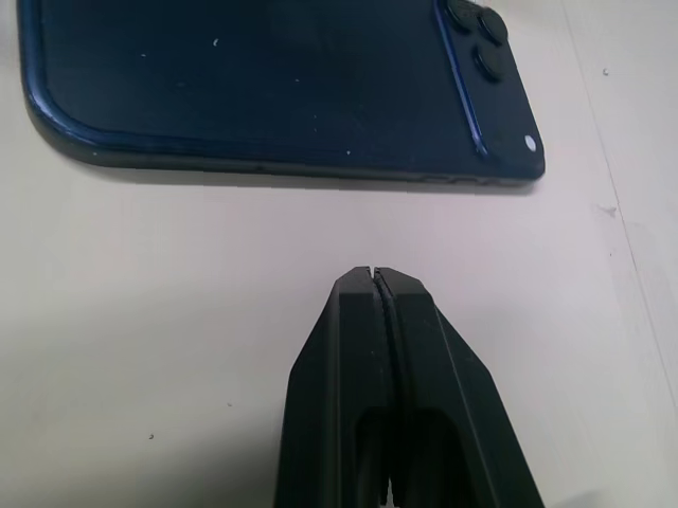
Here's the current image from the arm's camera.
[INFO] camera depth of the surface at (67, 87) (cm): 9
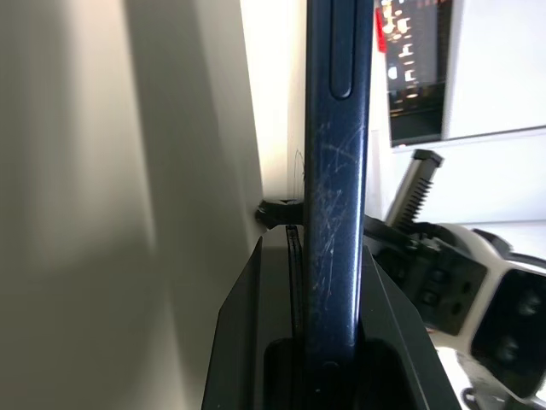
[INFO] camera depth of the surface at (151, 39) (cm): 10
